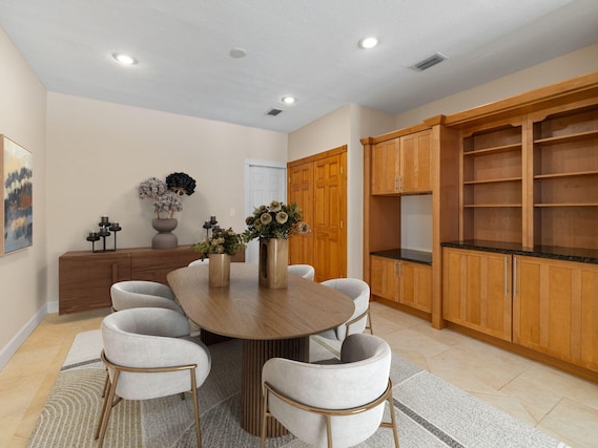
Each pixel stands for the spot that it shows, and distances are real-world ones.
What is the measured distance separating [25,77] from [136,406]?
10.6 ft

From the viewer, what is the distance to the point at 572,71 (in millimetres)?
2714

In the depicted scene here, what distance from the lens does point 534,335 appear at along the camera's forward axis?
2439 mm

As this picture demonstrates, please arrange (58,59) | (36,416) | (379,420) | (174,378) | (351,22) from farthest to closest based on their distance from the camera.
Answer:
(58,59), (351,22), (36,416), (174,378), (379,420)

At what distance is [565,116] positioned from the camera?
2742 millimetres

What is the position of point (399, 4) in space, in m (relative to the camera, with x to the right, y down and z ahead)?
(0.72, -1.57, 2.08)

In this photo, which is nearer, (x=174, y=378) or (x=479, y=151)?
(x=174, y=378)

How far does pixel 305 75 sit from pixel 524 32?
1938mm

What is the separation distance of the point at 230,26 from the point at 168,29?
1.68ft

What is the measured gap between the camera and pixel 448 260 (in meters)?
3.12

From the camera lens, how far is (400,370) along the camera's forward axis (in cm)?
231

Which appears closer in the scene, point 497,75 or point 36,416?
point 36,416

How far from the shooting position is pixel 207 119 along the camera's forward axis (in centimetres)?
453

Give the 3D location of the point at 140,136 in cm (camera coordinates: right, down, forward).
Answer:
(-222, -122, 408)

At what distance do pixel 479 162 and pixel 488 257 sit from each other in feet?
4.23

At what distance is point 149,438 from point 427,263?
116 inches

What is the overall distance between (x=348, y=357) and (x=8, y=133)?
130 inches

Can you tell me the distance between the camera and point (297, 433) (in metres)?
1.15

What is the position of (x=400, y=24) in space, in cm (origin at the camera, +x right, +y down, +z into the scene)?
(81, -158, 229)

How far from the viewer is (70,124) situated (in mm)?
3666

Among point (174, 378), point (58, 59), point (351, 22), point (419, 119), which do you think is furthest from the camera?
point (419, 119)

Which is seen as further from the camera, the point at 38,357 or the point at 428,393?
the point at 38,357

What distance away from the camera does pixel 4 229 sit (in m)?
2.36
